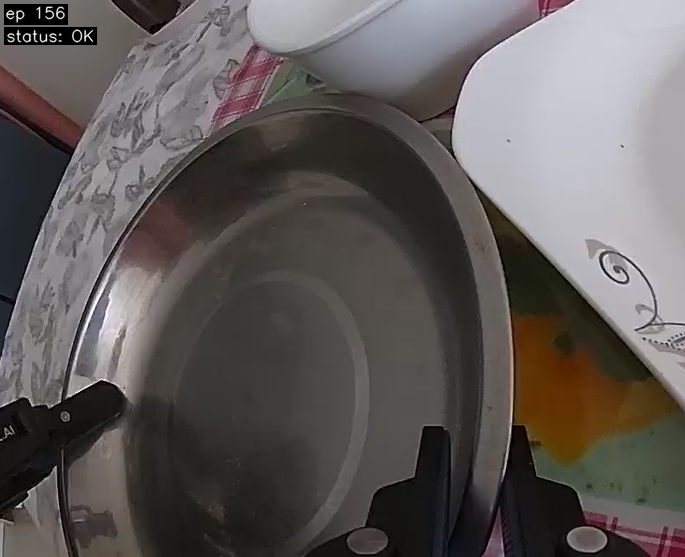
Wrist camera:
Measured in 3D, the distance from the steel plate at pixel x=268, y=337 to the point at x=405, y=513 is 5 in.
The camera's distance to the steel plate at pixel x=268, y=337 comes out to 8 in.
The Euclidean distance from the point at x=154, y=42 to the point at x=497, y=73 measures 19 in.
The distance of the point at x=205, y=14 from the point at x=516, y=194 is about 17 in.
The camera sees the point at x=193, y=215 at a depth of 10 in.
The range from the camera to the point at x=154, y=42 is 20 in.
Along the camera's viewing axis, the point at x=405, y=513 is 3 in out.
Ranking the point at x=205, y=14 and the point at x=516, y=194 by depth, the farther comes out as the point at x=205, y=14.
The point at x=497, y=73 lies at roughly 5 in from the camera.
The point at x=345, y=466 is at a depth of 6 in.
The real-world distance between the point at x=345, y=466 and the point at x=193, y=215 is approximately 6 in.
